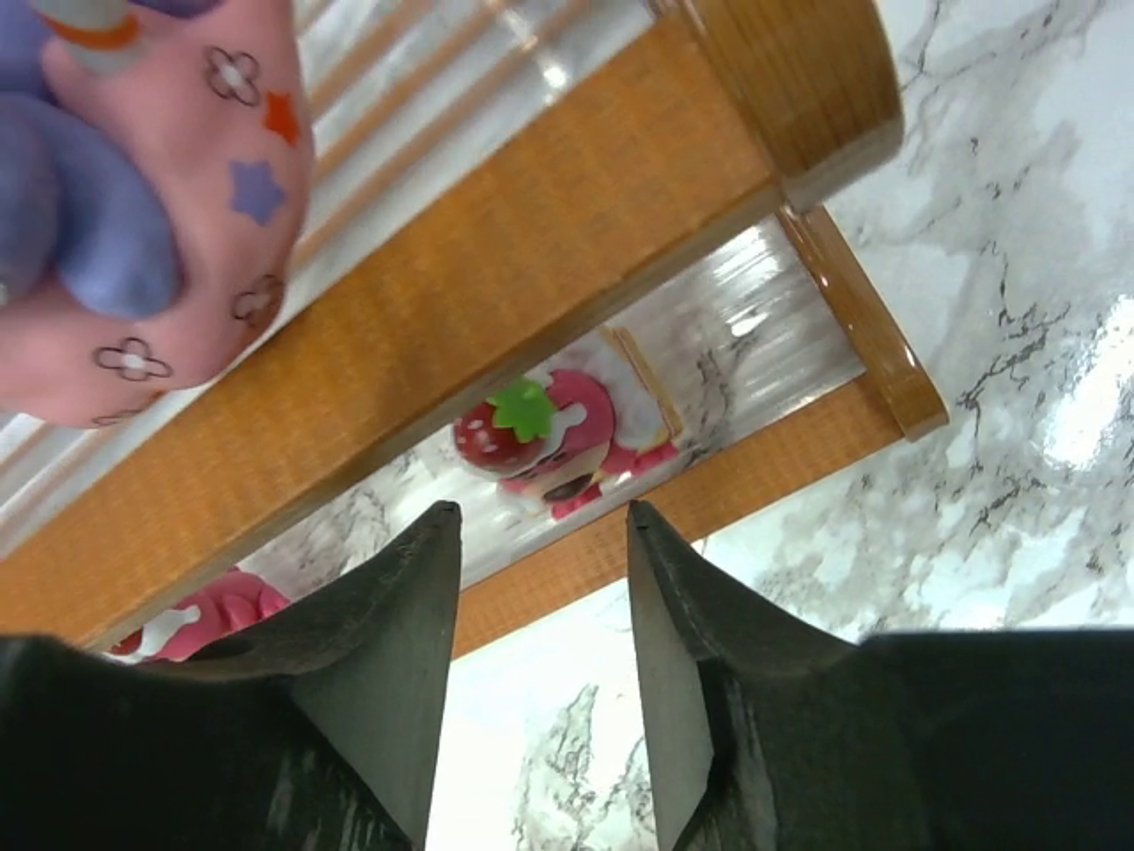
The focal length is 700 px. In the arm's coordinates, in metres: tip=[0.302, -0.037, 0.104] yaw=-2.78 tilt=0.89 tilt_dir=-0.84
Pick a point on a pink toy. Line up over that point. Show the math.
Pink toy: at (199, 96)
Spot straight below the gripper: (598, 498)
Gap right in the picture ~ 0.006 m (as if seen from straight overhead; perspective puts the point's pixel left of the landing spot)
Gap up in the picture ~ 0.056 m
Picture right, in the arm's axes = (cos(yaw), sin(yaw)) = (cos(-2.78), sin(-2.78)) = (-0.935, -0.354)
Picture up, in the arm's axes = (-sin(yaw), cos(yaw)) = (0.354, -0.935)
Move = gap right * picture right + gap up * picture up = 0.006 * (-0.935, -0.354) + 0.056 * (0.354, -0.935) = (0.014, -0.054) m
Goal = tip + move = (0.302, -0.037) + (0.014, -0.054) = (0.316, -0.091) m
Distance to move = sqrt(0.014**2 + (-0.054)**2) = 0.056 m
Lined up before moving (within 0.02 m)? 0.056 >= 0.02, so no
